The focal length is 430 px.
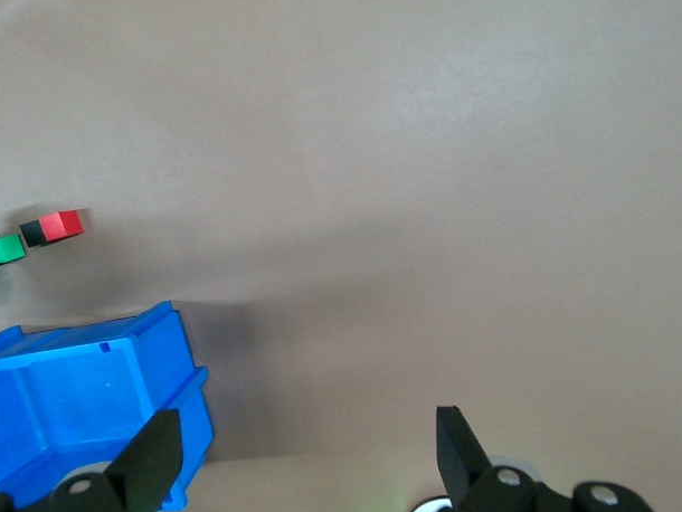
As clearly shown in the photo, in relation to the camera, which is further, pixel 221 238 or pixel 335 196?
pixel 221 238

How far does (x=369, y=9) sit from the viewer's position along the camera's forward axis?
0.53m

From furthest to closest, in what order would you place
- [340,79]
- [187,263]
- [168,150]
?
[187,263] → [168,150] → [340,79]

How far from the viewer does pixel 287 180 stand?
599 millimetres

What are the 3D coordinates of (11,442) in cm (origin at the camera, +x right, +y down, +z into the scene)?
(-52.4, 29.6, 67.9)

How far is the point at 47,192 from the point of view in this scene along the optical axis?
0.66 metres

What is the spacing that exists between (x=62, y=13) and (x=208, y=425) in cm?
64.0

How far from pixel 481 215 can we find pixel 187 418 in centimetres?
50.9

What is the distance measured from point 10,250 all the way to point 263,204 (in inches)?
16.13

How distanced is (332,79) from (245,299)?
1.102ft

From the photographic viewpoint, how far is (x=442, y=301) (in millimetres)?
612

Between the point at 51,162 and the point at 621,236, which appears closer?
the point at 621,236

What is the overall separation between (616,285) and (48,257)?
0.84 metres

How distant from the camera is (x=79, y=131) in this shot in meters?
0.62

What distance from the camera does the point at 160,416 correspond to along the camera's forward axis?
14.1 cm

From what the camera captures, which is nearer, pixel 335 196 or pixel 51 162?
pixel 335 196

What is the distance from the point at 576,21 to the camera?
50.5 centimetres

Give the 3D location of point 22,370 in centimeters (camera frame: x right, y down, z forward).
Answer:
(-53.6, 19.3, 71.7)

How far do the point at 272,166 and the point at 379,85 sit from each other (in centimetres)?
17.8

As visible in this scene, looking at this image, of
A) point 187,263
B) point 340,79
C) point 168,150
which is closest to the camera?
point 340,79

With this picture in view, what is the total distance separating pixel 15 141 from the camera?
2.106ft

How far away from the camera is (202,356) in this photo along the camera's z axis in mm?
689

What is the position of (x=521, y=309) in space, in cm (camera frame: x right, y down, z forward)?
(25.0, 7.4, 59.9)
